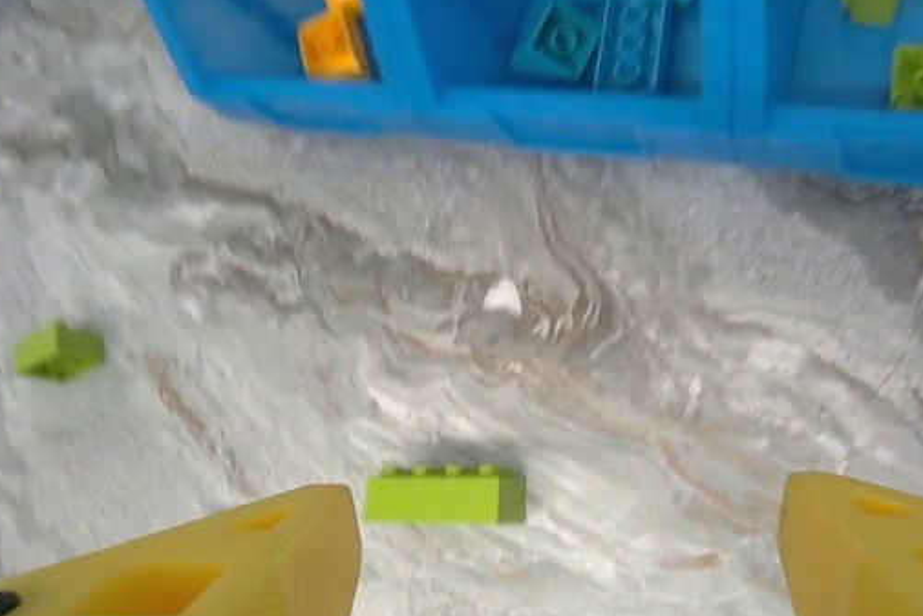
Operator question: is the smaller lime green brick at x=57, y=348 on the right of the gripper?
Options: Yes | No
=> No
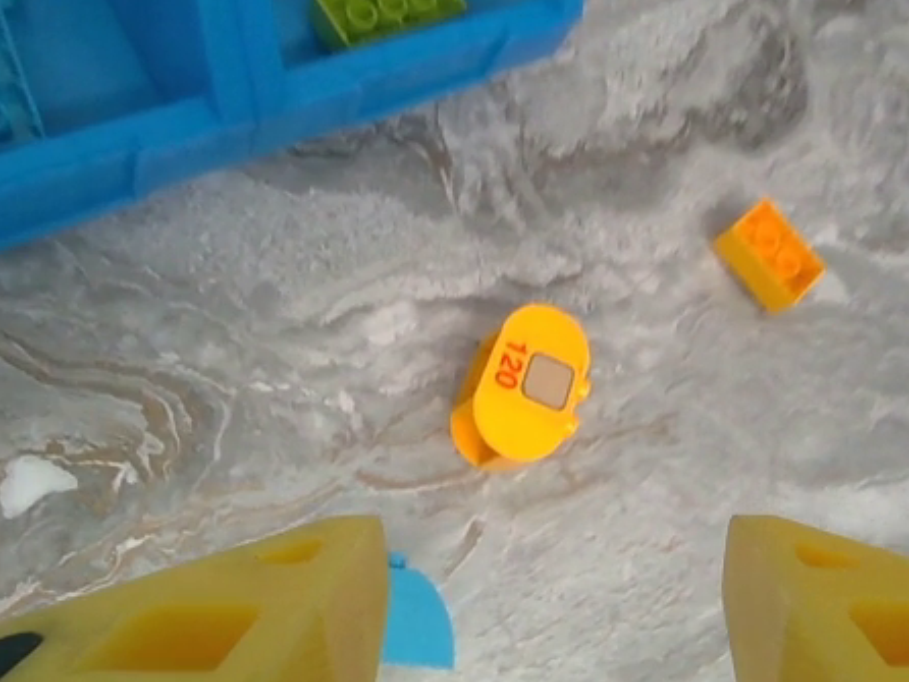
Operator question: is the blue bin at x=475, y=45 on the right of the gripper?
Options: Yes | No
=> No
